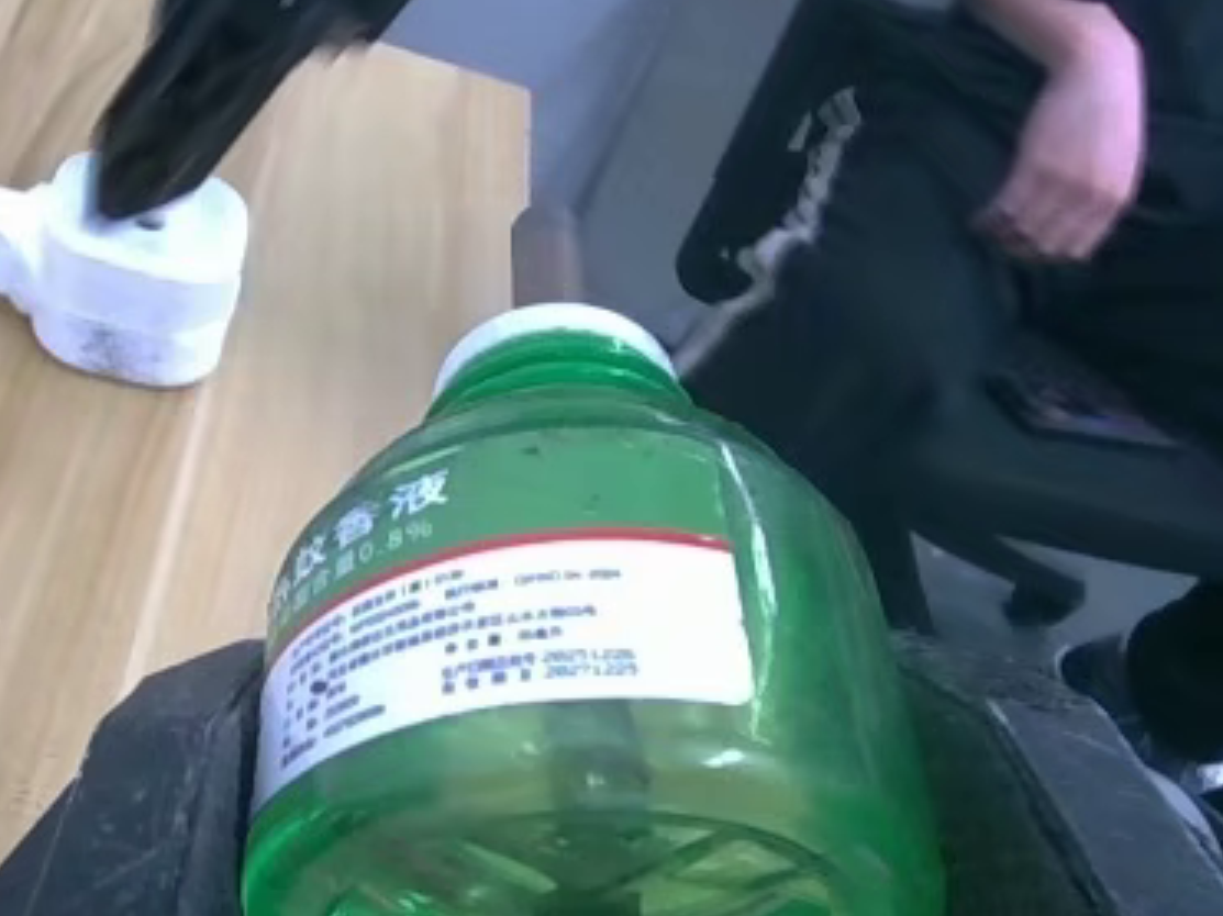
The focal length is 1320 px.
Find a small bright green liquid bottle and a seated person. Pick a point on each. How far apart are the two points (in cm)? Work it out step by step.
Small bright green liquid bottle: at (575, 693), depth ≈ 6.7 cm
Seated person: at (1115, 80), depth ≈ 86.8 cm
Difference in the image plane ≈ 54.5 cm
Depth difference = 86.8 - 6.7 = 80.1 cm
Straight-line distance = √(difference in the image plane² + depth difference²) = √(54.5² + 80.1²) = 96.9 cm
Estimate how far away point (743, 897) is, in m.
0.073
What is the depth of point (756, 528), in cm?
7.4
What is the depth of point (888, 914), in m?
0.073
